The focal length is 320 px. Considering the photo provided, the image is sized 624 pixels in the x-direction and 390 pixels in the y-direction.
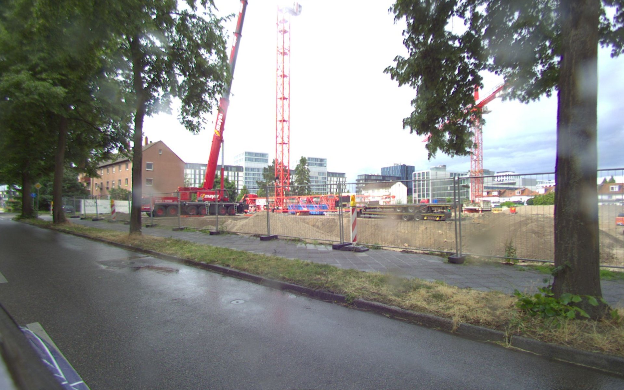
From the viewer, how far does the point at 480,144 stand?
6194 millimetres

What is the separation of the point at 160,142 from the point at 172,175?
618cm

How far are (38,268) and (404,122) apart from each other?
8.61m

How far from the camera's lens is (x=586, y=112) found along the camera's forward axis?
145 inches

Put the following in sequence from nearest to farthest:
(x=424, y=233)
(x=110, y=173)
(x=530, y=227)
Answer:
(x=530, y=227), (x=424, y=233), (x=110, y=173)

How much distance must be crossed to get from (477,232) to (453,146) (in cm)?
2584

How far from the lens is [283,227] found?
103ft

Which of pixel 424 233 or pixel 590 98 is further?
pixel 424 233

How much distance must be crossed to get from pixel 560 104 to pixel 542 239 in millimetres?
25403

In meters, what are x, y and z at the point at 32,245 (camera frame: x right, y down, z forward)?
(-10.01, 1.82, 11.81)

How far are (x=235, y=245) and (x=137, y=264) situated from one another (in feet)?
15.0

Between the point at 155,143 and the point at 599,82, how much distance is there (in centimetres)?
6474

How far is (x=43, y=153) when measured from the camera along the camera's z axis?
2923 centimetres

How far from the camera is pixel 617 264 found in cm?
2137

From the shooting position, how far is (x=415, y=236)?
32.1 metres

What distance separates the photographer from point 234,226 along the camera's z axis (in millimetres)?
34804

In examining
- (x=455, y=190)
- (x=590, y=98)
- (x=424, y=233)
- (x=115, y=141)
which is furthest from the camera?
(x=424, y=233)

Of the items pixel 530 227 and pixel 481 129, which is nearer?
pixel 481 129

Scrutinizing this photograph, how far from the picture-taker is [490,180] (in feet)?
23.9

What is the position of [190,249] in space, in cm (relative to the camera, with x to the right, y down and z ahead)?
(-352, 163, 976)

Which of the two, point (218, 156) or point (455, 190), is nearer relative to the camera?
point (455, 190)

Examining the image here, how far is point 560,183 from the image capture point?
3.96 meters

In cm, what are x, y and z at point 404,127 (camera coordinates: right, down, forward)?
(182, -121, 608)
